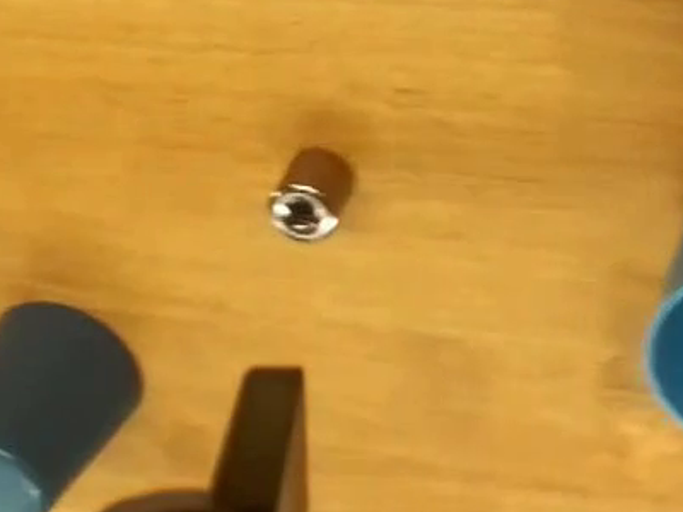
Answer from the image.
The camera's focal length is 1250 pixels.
Input: In this picture, how far from the camera is the surface at (x=427, y=396), in inches? Answer in a sentence.
Output: It's about 22.0 inches away.
Input: Which is more close to camera, the surface at (x=96, y=99) or the surface at (x=169, y=389)? Answer in a sentence.
Output: That would be the surface at (x=96, y=99).
Input: From where this photo was taken, how far away is the surface at (x=617, y=190), in inches? Tell me briefly.
Output: Around 18.5 inches.
Input: How much distance separates the camera from the surface at (x=0, y=492), in inches? Tell me briefly.
Output: About 23.0 inches from the camera.
Input: Depth reading at the surface at (x=666, y=178), in inches? Answer in a sentence.
Output: It's 18.1 inches away.
